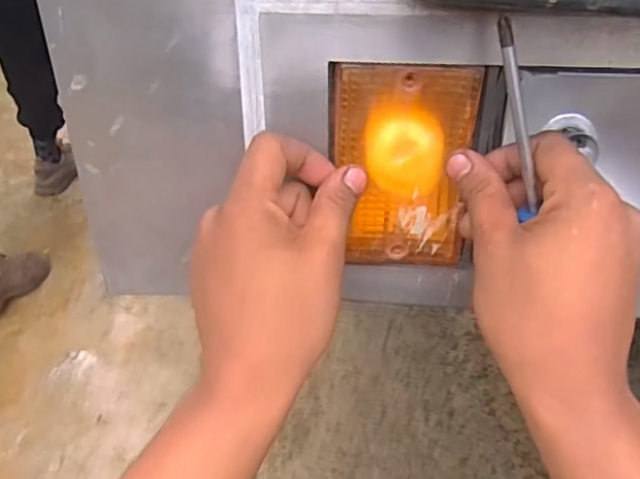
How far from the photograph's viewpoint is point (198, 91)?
320 millimetres

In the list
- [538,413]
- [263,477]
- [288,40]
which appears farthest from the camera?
[263,477]

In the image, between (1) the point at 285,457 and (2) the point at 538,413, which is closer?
(2) the point at 538,413

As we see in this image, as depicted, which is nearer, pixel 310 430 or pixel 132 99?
pixel 132 99

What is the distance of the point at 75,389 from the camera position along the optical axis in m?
1.17

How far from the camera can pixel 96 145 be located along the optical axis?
0.34 m

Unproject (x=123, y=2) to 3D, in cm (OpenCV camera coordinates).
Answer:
(-9.7, -11.7, 29.7)

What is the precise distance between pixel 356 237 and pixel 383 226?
17 mm

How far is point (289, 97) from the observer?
0.32 meters

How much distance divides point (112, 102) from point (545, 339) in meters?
0.25

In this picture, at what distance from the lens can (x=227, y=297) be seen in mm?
283

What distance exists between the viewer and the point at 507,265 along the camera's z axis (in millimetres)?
276

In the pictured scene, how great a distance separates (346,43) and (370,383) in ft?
3.18

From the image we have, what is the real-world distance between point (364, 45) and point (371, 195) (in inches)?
3.28

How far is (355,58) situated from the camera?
30.7cm

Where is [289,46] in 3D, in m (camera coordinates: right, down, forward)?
(-0.015, -0.098, 0.305)

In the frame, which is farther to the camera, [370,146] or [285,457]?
[285,457]

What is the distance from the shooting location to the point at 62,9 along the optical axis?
299 mm

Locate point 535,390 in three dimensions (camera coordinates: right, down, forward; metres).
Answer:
(0.094, 0.066, 0.262)

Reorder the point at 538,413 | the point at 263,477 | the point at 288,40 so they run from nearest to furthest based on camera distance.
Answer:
the point at 538,413
the point at 288,40
the point at 263,477

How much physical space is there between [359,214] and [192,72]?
0.396 feet

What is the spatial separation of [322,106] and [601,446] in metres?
0.21

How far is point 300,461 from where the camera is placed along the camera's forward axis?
1.04m
